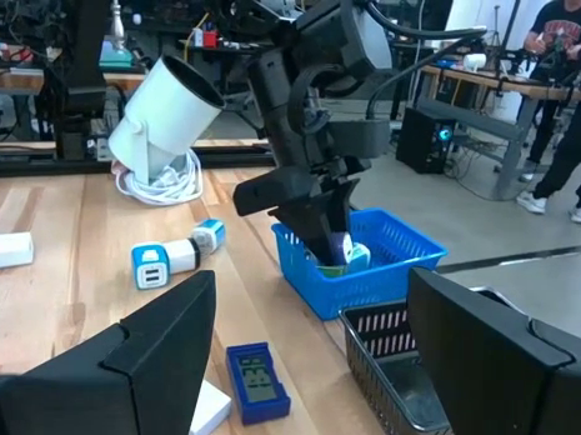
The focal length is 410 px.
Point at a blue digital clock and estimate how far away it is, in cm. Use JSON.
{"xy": [265, 401], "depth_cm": 28.7}
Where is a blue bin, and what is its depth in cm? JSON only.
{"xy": [401, 248], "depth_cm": 46.3}
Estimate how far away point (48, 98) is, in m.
0.591
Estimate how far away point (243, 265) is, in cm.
46.6
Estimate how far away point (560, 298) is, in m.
2.045
